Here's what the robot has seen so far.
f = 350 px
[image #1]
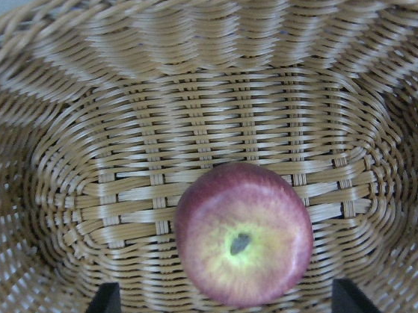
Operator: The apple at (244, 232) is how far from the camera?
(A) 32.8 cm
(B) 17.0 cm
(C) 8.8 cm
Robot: (B) 17.0 cm
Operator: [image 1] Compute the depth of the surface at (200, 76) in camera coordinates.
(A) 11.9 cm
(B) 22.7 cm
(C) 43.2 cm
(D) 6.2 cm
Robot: (B) 22.7 cm
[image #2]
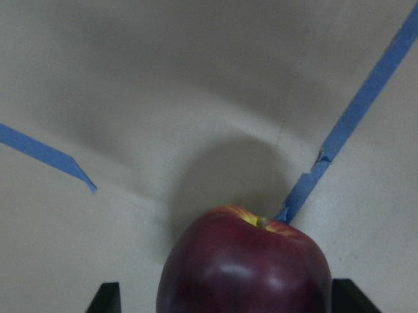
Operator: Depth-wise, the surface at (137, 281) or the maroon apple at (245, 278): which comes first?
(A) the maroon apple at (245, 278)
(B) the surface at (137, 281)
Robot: (A) the maroon apple at (245, 278)
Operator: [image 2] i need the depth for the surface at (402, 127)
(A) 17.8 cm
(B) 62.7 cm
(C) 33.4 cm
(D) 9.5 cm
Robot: (A) 17.8 cm
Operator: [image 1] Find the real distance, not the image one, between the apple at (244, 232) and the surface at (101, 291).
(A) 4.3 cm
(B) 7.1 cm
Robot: (B) 7.1 cm
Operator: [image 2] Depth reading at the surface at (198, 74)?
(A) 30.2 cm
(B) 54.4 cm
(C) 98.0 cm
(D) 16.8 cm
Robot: (D) 16.8 cm
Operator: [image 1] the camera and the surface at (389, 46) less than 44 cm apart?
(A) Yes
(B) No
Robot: (A) Yes
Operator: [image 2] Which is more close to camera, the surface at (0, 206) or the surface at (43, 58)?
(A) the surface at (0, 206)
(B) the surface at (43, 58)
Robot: (B) the surface at (43, 58)
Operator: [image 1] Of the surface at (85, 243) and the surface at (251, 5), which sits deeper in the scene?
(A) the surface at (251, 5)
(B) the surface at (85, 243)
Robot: (B) the surface at (85, 243)
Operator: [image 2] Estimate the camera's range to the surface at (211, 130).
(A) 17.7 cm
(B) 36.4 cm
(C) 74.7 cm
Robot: (A) 17.7 cm
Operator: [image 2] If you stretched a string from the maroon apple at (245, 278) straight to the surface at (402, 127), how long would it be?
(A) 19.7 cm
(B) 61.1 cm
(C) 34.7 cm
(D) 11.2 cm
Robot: (D) 11.2 cm
